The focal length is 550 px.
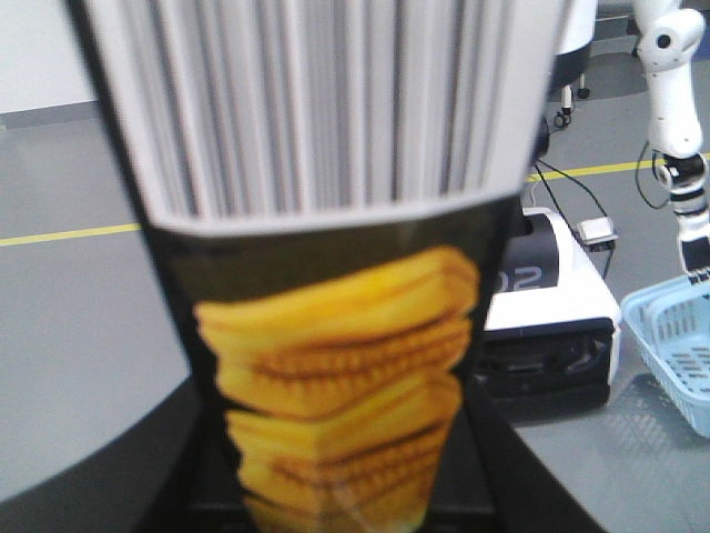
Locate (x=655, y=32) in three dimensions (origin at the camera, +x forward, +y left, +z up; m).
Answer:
(0.918, -0.522, 0.358)

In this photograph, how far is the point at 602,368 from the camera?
121.4 centimetres

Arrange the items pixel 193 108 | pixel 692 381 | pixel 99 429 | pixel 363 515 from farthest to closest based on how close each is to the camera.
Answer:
pixel 99 429 → pixel 692 381 → pixel 363 515 → pixel 193 108

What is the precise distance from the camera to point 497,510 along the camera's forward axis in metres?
0.08

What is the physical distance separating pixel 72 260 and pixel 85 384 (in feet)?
2.39

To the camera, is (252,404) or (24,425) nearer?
(252,404)

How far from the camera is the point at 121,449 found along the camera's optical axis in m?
0.08

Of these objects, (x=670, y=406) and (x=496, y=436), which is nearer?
(x=496, y=436)

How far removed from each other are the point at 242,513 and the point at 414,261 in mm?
50

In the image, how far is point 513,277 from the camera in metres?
1.21

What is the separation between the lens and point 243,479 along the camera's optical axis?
81 mm

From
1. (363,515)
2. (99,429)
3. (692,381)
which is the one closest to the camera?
(363,515)

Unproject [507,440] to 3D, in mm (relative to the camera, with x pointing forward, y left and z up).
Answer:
(89, -26, -31)

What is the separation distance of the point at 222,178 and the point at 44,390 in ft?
5.79

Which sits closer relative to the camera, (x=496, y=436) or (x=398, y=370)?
(x=398, y=370)

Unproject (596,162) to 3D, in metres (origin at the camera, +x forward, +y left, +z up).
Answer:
(2.278, -1.050, 0.347)

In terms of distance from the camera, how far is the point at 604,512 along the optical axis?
3.603ft

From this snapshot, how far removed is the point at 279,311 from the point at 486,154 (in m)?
0.03

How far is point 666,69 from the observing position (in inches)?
37.71

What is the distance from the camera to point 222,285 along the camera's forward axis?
2.62 inches

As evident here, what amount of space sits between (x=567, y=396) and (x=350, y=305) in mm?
1317

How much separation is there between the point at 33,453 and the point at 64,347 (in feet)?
1.29

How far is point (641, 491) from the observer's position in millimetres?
1123
